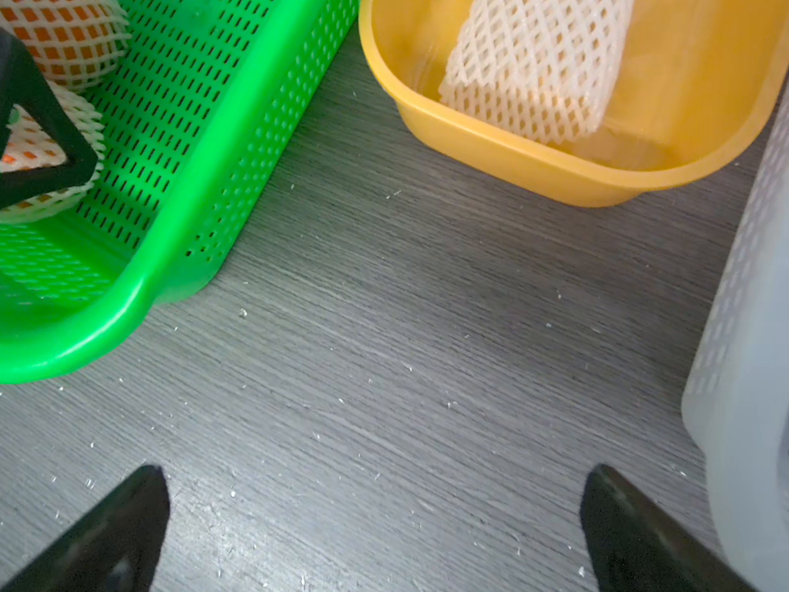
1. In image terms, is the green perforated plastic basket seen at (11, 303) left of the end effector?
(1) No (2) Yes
(2)
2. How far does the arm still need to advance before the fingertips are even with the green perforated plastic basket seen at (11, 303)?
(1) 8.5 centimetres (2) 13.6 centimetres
(1)
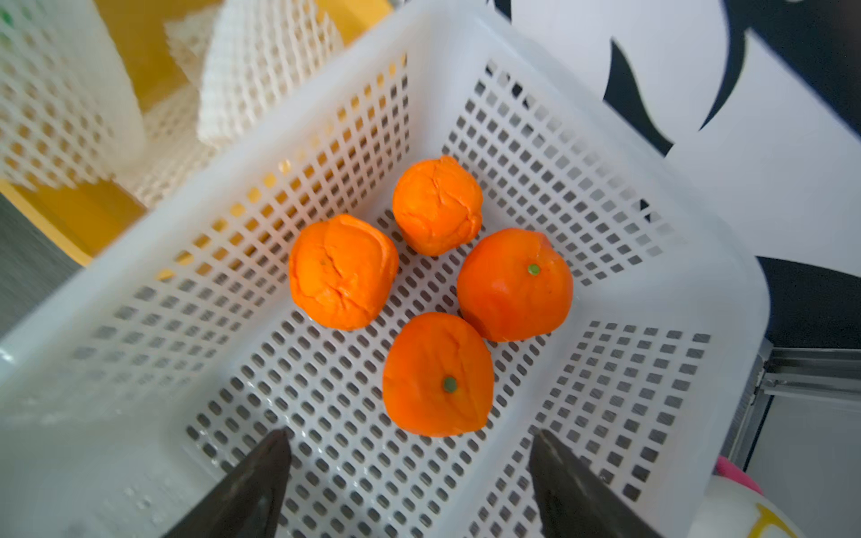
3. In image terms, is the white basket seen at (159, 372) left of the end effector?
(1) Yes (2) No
(1)
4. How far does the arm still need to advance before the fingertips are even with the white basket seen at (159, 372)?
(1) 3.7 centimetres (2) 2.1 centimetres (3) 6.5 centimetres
(3)
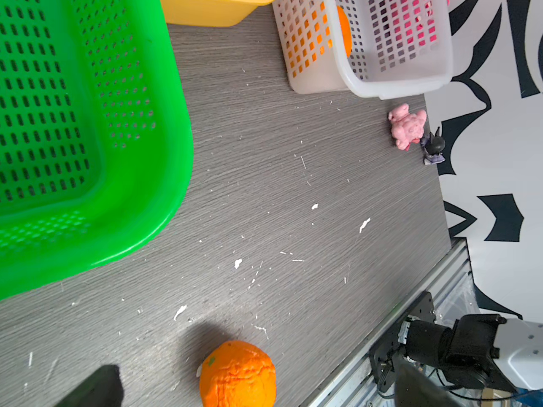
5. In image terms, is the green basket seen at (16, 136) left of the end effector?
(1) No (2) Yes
(2)
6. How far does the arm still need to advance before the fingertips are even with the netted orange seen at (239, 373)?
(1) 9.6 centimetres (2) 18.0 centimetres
(1)
